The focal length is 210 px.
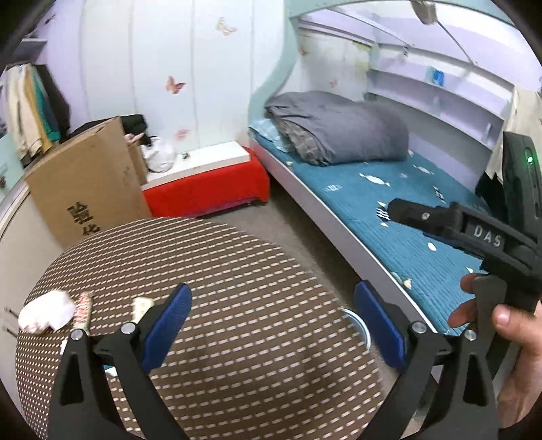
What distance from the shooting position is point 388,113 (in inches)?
41.73

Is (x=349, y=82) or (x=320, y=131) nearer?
(x=320, y=131)

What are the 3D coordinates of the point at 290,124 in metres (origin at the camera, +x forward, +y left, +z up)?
(1.049, -0.095, 0.555)

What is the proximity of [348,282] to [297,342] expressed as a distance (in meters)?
0.930

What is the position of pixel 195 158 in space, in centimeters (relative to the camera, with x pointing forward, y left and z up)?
(121.6, 49.0, 42.5)

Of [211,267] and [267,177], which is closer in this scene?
[211,267]

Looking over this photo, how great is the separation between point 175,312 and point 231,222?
1295 mm

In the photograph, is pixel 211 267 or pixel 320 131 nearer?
pixel 211 267

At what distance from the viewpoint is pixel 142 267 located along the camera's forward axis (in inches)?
9.57

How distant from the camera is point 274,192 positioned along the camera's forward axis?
1607mm

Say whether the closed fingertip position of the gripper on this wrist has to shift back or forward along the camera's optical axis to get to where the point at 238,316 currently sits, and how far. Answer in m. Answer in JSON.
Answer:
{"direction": "forward", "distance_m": 0.072}

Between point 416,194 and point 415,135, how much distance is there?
2.711ft

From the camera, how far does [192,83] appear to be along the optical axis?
1.031m

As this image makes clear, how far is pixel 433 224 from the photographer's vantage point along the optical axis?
10.4 centimetres

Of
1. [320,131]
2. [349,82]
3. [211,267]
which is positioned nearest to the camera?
[211,267]

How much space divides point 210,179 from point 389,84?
168.3 cm

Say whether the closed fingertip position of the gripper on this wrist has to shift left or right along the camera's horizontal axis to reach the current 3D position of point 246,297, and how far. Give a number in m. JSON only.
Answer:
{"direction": "left", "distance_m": 0.029}

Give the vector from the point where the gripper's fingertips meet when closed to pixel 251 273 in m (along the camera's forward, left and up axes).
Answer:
(0.115, 0.025, -0.023)

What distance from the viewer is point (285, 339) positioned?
0.184m

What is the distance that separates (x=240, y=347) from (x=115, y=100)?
1474 millimetres

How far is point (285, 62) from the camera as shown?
1146 millimetres

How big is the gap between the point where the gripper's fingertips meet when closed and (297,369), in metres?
0.107

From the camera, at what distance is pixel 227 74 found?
42.59 inches

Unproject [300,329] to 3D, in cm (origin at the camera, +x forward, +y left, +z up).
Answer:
(19.3, -2.9, -10.6)

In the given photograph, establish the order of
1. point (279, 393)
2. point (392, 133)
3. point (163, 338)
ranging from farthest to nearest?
1. point (392, 133)
2. point (279, 393)
3. point (163, 338)

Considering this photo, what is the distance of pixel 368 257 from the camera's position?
2.181 ft

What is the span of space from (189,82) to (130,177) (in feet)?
2.435
